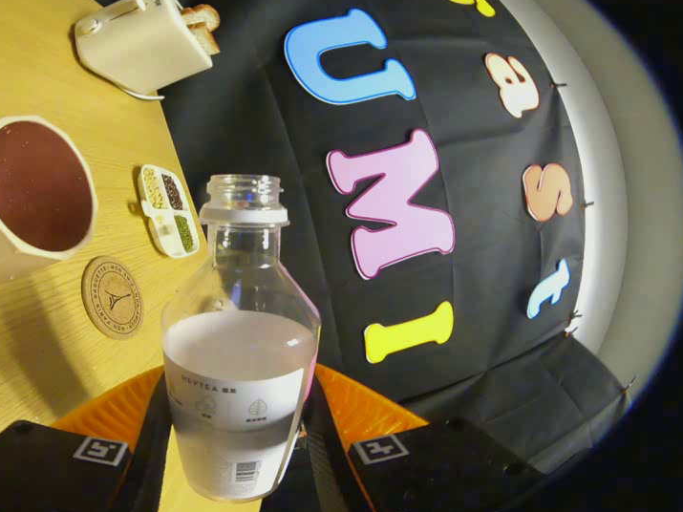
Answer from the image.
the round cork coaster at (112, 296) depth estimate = 200 mm
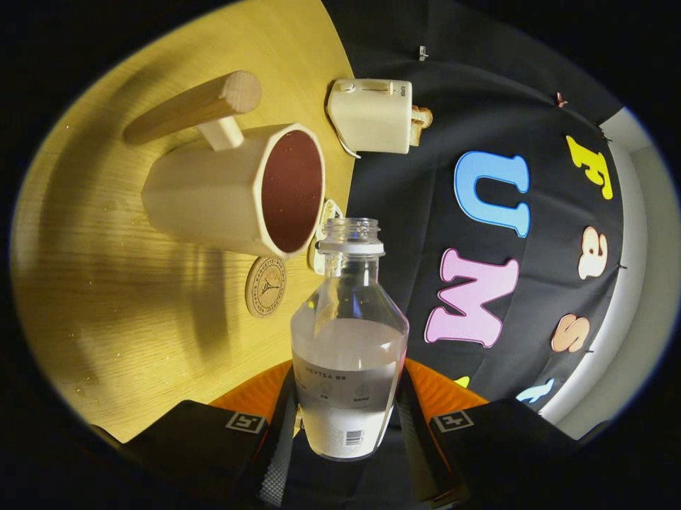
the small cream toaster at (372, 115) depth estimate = 336 mm
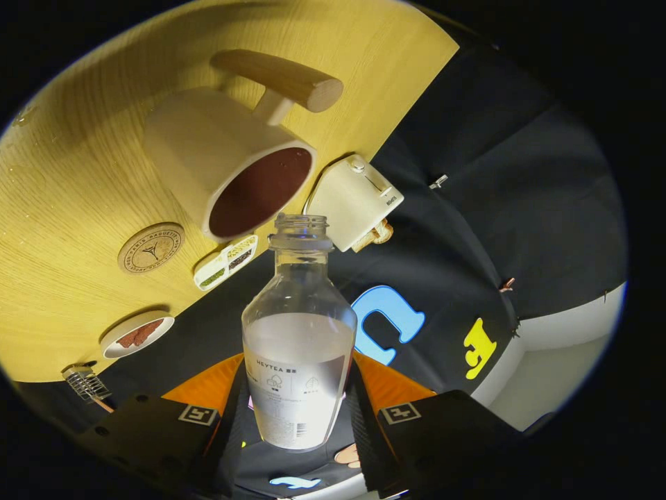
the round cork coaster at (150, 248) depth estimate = 173 mm
